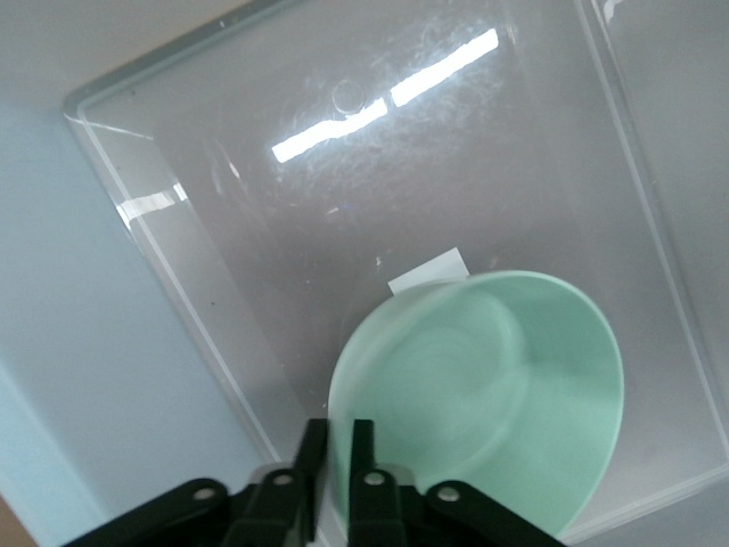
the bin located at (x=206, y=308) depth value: 0.198 m
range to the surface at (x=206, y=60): 0.176 m
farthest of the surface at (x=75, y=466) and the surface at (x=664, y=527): the surface at (x=664, y=527)
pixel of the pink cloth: no pink cloth in this image
